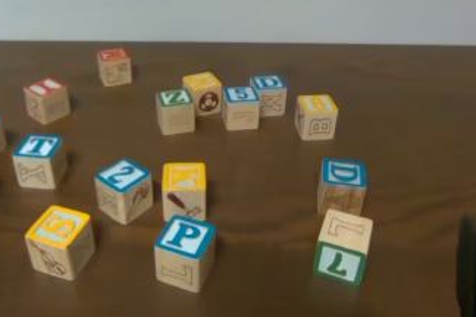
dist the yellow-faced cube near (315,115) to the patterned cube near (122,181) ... 18.6 centimeters
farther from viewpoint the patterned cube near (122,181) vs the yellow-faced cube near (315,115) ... the yellow-faced cube
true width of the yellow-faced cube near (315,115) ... 3.7 centimeters
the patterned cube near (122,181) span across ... 4.3 centimeters
